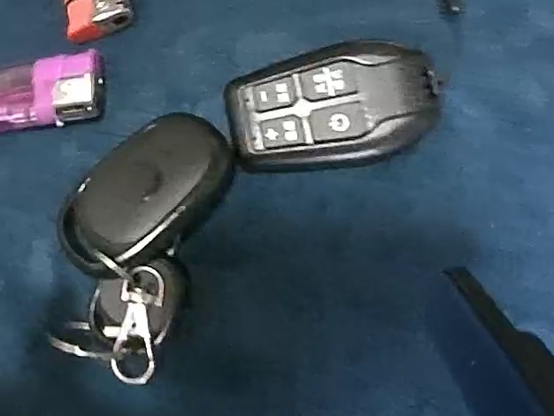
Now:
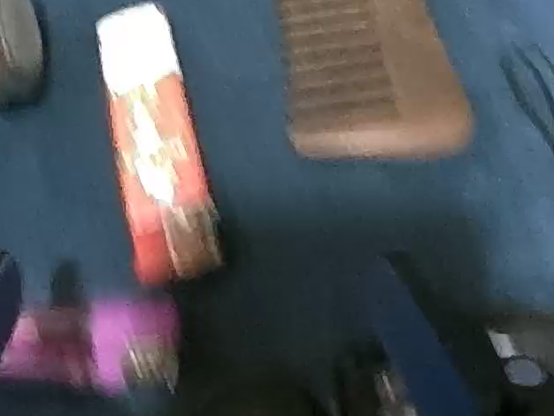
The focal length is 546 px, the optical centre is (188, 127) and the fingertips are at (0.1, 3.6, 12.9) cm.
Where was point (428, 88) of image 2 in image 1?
out of view
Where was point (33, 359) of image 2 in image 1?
out of view
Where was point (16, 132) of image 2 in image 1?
out of view
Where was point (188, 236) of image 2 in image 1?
[107, 1]
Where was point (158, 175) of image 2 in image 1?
out of view
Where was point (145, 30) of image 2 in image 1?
out of view
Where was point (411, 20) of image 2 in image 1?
out of view
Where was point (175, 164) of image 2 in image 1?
out of view
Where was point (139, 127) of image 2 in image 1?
out of view
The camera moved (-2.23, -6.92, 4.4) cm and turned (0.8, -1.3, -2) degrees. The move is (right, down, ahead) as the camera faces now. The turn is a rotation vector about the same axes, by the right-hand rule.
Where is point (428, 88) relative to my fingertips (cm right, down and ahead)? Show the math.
Match in image 1: out of view, so can't triangulate
Estimated depth ≈ 14.4 cm
Right of the camera ≈ 6.8 cm
Down from the camera ≈ -1.1 cm
Offset = (right, down, depth) - fingertips = (6.8, -1.1, 14.4) - (0.1, 3.6, 12.9) = (6.7, -4.7, 1.5) cm
Would closing now pinch that exact spot? no
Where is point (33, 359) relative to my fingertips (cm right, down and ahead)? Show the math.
Match in image 1: out of view, so can't triangulate
Estimated depth ≈ 13.3 cm
Right of the camera ≈ -4.2 cm
Down from the camera ≈ 6.2 cm
Offset = (right, down, depth) - fingertips = (-4.2, 6.2, 13.3) - (0.1, 3.6, 12.9) = (-4.3, 2.6, 0.4) cm
Would closing now pinch that exact spot? no
